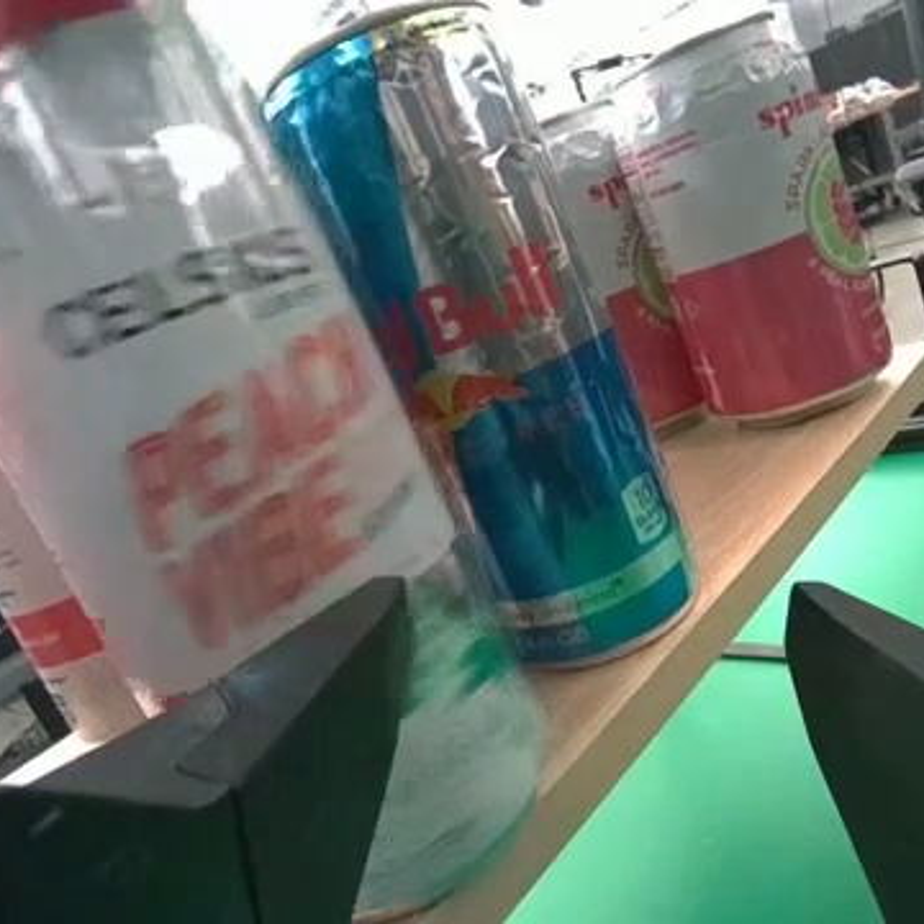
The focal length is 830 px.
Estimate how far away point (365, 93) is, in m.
0.146
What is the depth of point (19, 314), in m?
0.111
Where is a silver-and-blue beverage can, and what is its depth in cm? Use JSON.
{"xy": [404, 129], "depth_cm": 14.8}
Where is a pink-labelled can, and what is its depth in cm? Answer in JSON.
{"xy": [730, 162], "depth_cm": 24.5}
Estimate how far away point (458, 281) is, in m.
0.155
